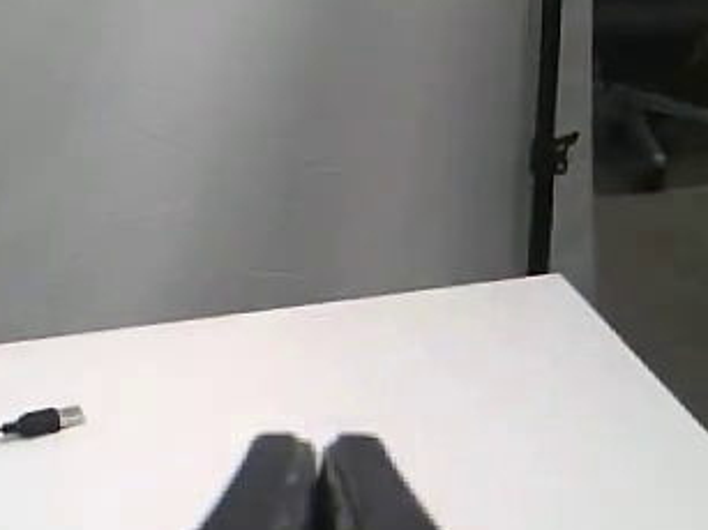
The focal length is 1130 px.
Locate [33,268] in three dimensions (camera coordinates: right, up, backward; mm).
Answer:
(-308, -3, -1079)

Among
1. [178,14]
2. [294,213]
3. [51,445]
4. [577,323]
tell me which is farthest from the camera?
[294,213]

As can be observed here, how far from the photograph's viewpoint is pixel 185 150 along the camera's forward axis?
1.075 meters

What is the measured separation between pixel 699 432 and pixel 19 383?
0.355 metres

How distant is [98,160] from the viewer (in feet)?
3.465

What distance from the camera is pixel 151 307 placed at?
1.123m

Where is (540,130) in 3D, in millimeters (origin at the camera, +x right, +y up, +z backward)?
(186, 135, -1145)

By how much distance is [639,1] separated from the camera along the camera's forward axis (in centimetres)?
299.5

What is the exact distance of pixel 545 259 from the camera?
1.218 m

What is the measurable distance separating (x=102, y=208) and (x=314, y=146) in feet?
0.700

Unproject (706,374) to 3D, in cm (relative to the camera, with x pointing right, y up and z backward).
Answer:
(63.5, -19.8, -209.3)

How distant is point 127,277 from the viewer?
110.6 cm

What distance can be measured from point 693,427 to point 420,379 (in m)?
0.138

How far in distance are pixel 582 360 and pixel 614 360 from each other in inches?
0.66

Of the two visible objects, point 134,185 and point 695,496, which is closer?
point 695,496

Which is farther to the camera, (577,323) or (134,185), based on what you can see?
(134,185)

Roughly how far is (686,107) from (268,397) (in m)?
3.055

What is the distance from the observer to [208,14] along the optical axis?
3.391ft

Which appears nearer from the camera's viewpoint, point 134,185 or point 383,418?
point 383,418

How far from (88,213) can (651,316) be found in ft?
4.978

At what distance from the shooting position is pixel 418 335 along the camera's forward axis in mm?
659

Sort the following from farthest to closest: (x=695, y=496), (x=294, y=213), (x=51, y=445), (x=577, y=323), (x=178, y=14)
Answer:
(x=294, y=213), (x=178, y=14), (x=577, y=323), (x=51, y=445), (x=695, y=496)

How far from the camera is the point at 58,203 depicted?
1.062 metres
